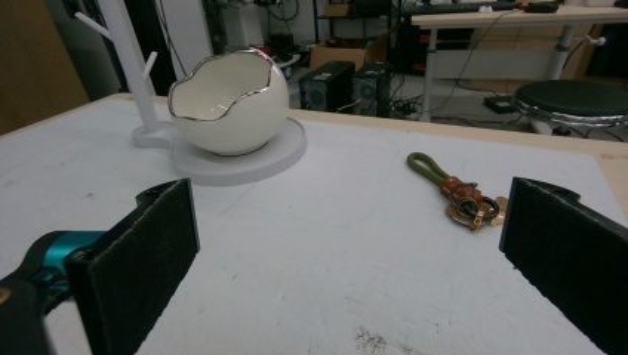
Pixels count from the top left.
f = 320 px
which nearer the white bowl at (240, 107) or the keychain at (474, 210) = the keychain
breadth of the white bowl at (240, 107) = 4.8 inches
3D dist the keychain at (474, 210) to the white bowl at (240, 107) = 9.1 inches
